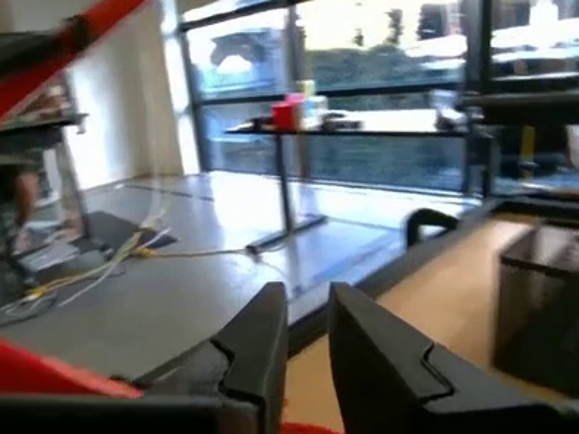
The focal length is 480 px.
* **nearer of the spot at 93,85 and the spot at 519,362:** the spot at 519,362
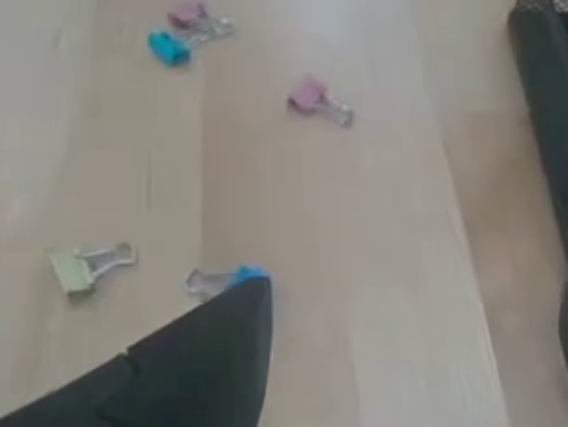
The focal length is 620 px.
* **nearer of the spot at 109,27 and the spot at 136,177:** the spot at 136,177
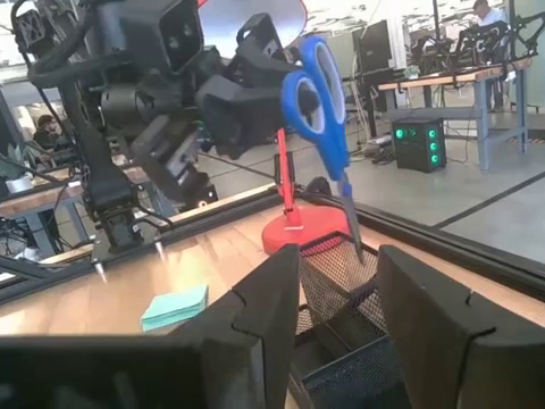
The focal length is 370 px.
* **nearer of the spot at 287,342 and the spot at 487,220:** the spot at 287,342
